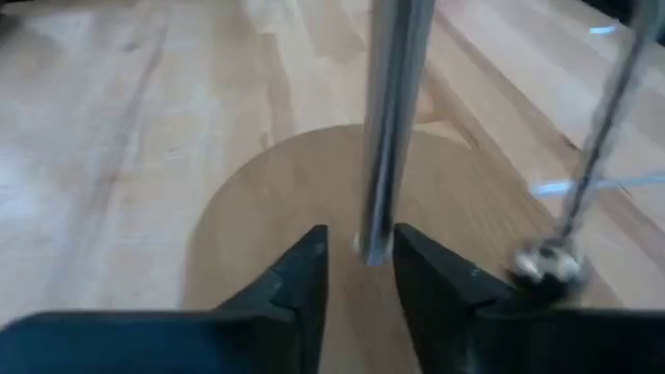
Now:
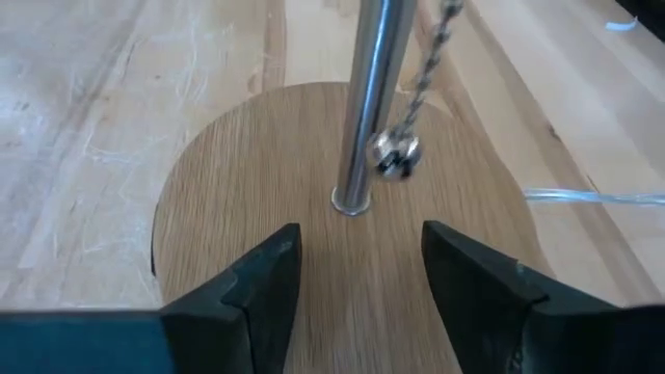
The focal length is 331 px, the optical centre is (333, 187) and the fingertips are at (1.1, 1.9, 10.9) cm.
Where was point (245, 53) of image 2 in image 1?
[253, 113]
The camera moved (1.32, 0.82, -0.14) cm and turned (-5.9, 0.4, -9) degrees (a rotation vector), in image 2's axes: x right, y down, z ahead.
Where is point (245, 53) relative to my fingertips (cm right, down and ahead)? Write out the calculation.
In image 1: (253, 113)
Lens distortion: small
Corrected for the turn = (253, 113) rotated by (5.9, -0.4, 9) degrees = (264, 64)
Parallax in x = 264 − 245 = 19 px
Pixels from centre = 264 − 333 = -69 px
Depth = (focal length × move right − pixels from centre × move ahead) / parallax = (331 × 1.32 − (-69) × (-0.14)) / 19 = (436.92 − 9.66) / 19 = 427.26 / 19 = 22.5 cm
Right of the camera = (x − centre x) × depth / focal length = (245 − 333) × 22.5 / 331 = -6.0 cm
Down from the camera = (y − centre y) × depth / focal length = (53 − 187) × 22.5 / 331 = -9.1 cm
Offset = (right, down, depth) − fingertips = (-6.0, -9.1, 22.5) − (1.1, 1.9, 10.9) = (-7.1, -11.0, 11.6) cm
If I closed now, would that point be between the fingertips? no
